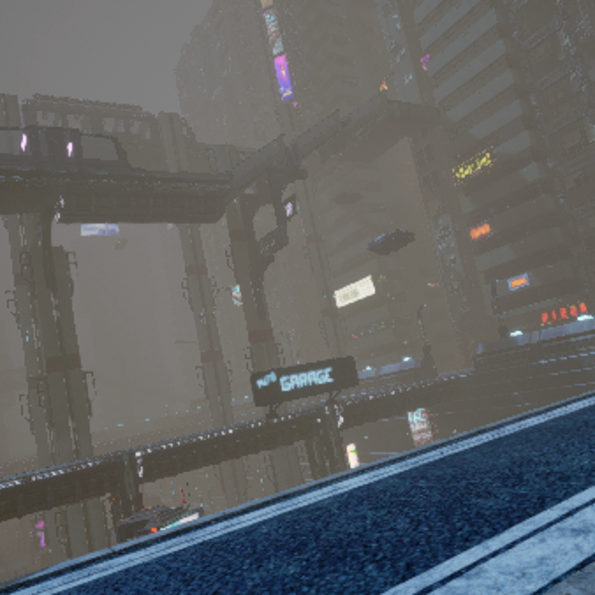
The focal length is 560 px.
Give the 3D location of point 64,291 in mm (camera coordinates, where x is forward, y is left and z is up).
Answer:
(41584, 16536, 403)

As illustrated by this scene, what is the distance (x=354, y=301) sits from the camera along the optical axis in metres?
74.0

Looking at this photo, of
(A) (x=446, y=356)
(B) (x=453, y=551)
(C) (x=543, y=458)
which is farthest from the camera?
(A) (x=446, y=356)

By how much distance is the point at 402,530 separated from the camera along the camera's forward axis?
14.0 feet

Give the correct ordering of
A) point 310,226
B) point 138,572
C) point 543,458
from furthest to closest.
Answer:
point 310,226 > point 543,458 > point 138,572

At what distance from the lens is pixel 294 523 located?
5309mm

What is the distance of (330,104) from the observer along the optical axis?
7654 centimetres

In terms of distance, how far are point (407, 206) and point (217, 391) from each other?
3739 centimetres

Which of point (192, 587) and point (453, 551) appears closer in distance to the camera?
point (453, 551)

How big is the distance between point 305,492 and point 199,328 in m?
51.3

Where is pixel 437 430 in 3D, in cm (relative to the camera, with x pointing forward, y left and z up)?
(4755, -1220, -1145)

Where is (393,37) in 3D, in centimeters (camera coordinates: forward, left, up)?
(6410, -1120, 2954)

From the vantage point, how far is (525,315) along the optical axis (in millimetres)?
53720

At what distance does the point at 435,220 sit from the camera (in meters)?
60.8

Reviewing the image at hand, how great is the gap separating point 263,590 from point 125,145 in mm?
61587

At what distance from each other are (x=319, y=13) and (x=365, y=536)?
82.5 meters

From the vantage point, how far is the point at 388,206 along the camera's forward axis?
73.6 meters

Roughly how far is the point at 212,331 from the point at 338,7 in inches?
1970

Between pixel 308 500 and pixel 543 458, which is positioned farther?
pixel 308 500

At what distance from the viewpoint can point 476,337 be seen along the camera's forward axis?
2327 inches

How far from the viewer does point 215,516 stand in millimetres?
6448

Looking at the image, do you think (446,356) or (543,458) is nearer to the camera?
(543,458)

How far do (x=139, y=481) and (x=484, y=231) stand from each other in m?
38.3
